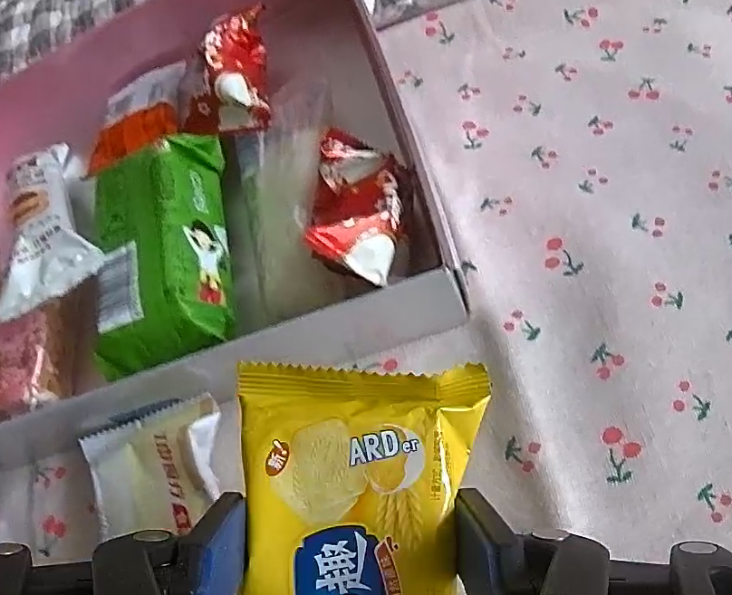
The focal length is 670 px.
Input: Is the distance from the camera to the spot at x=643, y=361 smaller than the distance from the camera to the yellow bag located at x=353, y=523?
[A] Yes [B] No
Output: B
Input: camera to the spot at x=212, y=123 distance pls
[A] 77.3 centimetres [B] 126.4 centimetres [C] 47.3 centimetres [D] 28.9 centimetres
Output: D
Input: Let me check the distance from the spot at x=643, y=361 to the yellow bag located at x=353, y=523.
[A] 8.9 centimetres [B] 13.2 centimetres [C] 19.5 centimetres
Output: B
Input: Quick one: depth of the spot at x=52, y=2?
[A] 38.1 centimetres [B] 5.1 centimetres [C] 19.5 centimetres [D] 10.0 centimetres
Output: A
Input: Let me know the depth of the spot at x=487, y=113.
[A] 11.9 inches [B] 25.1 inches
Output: A
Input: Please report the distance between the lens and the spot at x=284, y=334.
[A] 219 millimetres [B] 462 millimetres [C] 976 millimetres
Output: A
